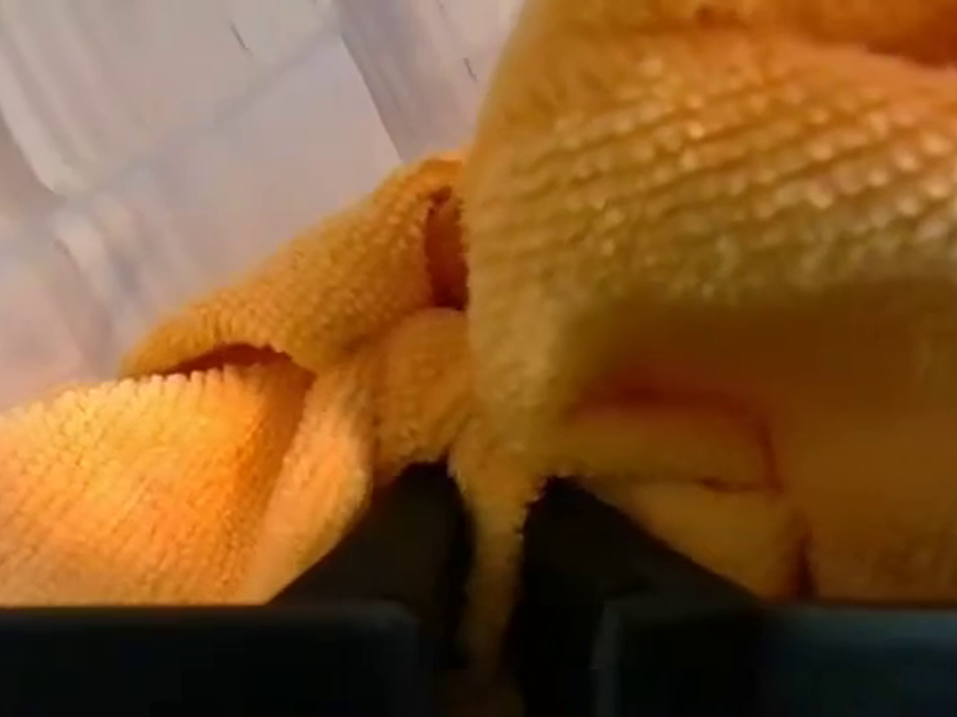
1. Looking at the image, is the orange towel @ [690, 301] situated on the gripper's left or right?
Right
